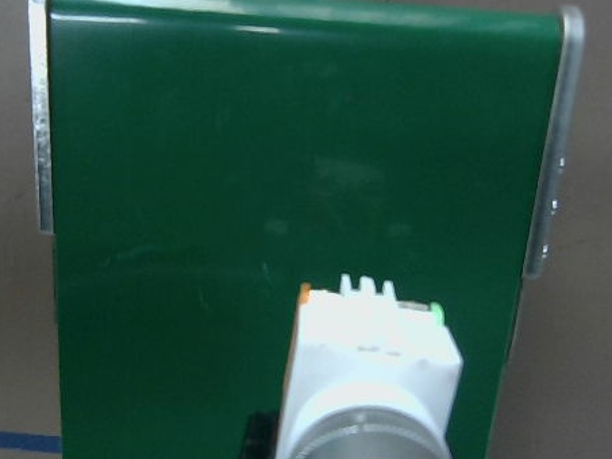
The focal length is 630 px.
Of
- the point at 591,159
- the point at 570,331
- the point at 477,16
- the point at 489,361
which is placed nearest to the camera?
the point at 477,16

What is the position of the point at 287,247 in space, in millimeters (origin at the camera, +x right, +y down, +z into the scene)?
(-6, 6, 200)

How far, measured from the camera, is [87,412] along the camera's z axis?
0.217 metres

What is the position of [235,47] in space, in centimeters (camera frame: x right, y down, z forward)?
(-2.1, -5.4, 18.4)

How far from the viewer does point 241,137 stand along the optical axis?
0.626ft

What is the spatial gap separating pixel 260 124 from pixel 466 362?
0.103m

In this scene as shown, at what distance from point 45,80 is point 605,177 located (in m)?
0.218

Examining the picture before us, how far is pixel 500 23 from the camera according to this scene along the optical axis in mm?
183

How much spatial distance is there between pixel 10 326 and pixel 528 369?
240 mm

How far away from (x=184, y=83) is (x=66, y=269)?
0.236ft

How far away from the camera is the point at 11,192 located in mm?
272

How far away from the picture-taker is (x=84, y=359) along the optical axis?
211 millimetres

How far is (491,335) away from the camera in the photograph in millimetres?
205

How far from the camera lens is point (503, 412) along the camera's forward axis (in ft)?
0.961

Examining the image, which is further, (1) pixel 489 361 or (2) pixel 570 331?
(2) pixel 570 331

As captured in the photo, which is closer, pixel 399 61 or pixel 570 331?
pixel 399 61

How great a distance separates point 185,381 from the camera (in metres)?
0.213

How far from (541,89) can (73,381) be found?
17.8cm

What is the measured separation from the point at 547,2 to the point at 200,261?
6.57 inches

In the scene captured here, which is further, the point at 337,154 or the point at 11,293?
the point at 11,293

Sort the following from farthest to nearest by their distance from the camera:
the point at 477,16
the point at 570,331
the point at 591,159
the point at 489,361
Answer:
1. the point at 570,331
2. the point at 591,159
3. the point at 489,361
4. the point at 477,16

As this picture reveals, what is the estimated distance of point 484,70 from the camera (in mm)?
184

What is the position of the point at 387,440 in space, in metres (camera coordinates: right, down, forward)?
(0.015, 0.039, 0.117)
